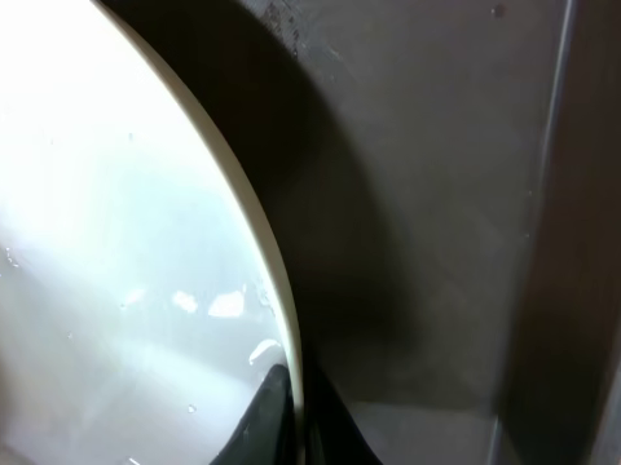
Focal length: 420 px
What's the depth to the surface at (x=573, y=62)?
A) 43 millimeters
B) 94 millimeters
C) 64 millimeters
C
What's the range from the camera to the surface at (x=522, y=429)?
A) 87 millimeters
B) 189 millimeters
A
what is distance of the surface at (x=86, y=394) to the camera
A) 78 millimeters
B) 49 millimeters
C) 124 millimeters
C
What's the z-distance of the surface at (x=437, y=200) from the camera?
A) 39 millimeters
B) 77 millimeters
B
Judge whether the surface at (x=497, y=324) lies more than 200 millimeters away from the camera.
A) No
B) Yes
A
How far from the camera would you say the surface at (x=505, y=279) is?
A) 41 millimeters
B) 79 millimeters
B
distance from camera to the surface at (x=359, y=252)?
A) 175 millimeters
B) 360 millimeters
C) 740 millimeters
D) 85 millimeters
D
